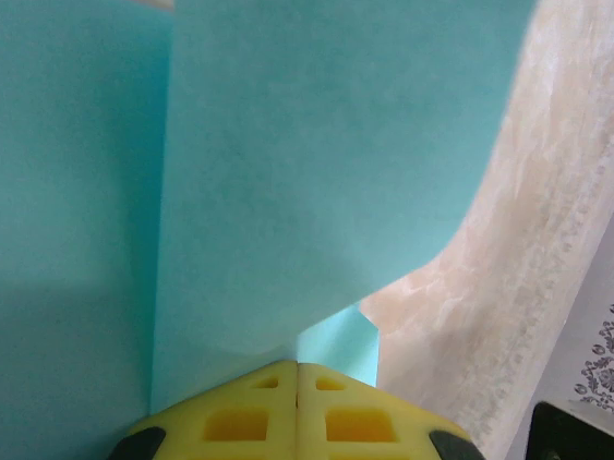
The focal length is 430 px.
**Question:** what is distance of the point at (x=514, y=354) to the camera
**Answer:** 326 mm

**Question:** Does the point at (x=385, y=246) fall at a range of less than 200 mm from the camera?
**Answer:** yes

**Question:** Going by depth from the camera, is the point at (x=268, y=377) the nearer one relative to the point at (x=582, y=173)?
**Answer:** yes

